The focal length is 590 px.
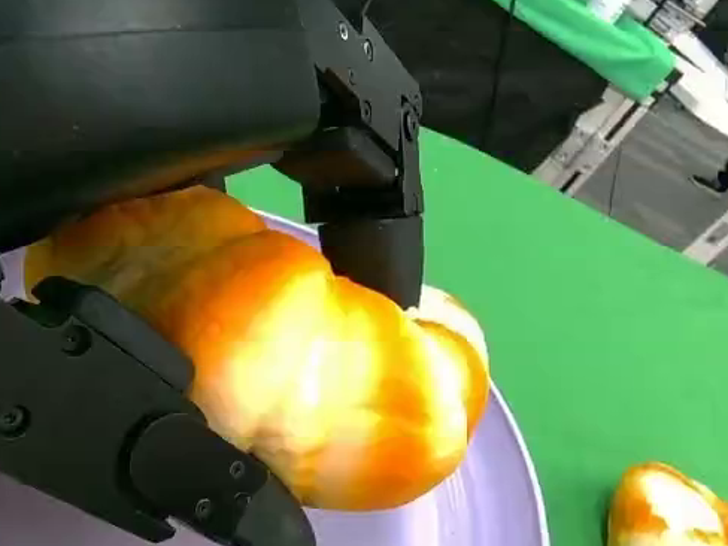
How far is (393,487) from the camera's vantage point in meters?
0.11

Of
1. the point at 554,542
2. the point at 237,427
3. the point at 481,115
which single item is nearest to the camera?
the point at 237,427

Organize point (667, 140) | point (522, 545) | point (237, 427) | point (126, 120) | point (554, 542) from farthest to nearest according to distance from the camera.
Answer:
point (667, 140) > point (554, 542) > point (522, 545) > point (237, 427) > point (126, 120)

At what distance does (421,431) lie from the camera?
0.350ft

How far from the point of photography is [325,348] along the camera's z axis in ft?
0.34

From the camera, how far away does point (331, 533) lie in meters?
0.18

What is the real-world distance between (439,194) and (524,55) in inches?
22.43

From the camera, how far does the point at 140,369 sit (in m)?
0.08

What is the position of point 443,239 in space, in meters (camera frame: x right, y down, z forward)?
(0.047, -0.020, 0.358)

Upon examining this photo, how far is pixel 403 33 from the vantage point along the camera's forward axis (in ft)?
2.82

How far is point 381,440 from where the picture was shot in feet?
0.34

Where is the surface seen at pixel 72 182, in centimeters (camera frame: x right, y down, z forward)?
(-3.1, -1.0, 6.0)

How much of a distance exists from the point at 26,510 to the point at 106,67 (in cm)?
12.9

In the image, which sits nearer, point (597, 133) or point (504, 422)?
point (504, 422)

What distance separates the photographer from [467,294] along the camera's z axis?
32.5 cm

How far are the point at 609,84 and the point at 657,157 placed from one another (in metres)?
3.37

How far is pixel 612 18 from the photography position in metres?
0.89

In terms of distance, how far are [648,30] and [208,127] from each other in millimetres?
1129

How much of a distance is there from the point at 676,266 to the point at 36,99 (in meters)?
0.55

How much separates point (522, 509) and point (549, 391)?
10.5 centimetres

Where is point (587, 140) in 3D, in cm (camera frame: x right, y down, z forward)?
(35.0, -20.8, 95.1)

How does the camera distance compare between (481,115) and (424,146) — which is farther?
(481,115)

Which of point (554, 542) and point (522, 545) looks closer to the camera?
point (522, 545)
